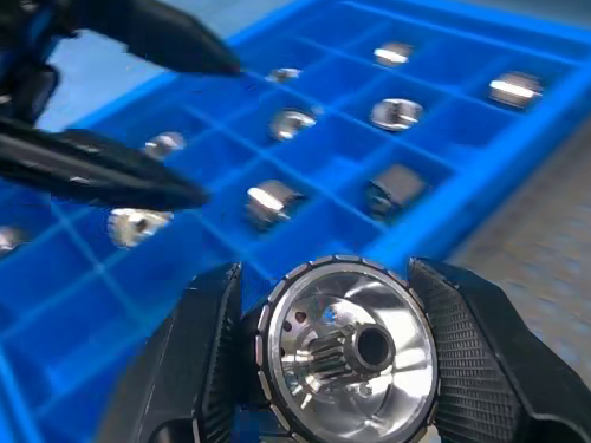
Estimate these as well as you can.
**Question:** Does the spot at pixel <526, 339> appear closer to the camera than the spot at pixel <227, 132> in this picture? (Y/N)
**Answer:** Y

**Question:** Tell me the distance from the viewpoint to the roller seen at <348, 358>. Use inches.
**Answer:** That's 3.1 in.

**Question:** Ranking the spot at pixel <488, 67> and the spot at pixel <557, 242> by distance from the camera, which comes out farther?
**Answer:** The spot at pixel <488, 67> lies farther out.

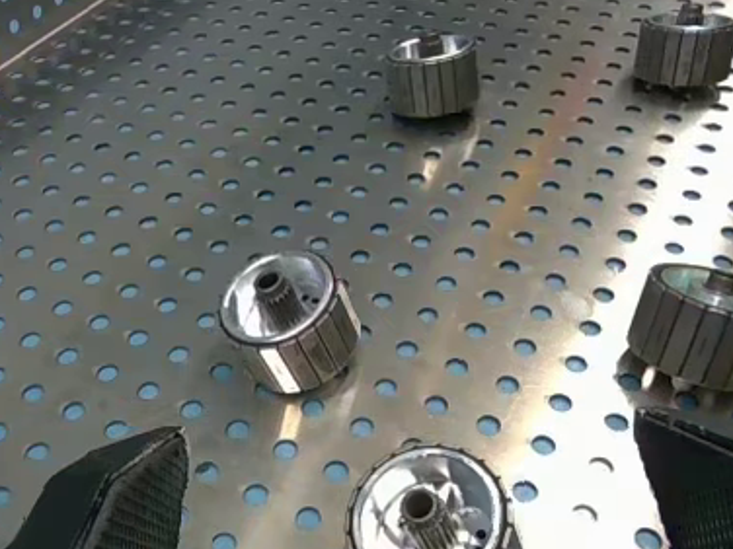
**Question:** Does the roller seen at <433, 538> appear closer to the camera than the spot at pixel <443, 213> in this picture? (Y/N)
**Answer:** Y

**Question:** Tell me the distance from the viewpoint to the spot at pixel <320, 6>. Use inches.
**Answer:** That's 16.9 in.

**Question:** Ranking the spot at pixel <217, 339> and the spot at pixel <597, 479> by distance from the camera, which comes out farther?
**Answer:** The spot at pixel <217, 339> lies farther out.

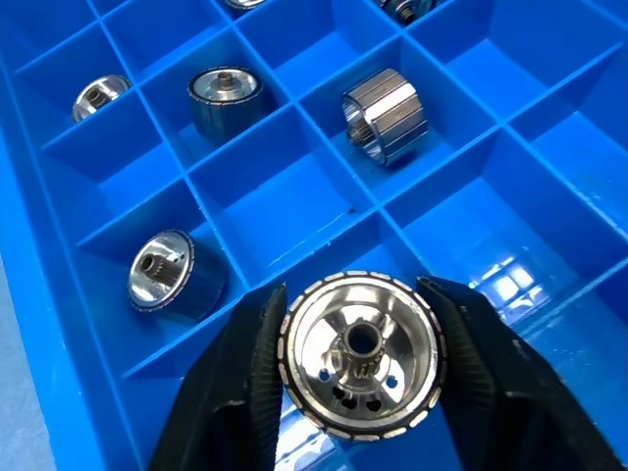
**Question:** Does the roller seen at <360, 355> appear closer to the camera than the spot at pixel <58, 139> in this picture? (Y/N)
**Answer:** Y

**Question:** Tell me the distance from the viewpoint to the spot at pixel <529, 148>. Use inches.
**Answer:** That's 5.0 in.

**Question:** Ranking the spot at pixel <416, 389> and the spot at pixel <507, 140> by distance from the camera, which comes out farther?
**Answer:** The spot at pixel <507, 140> lies farther out.

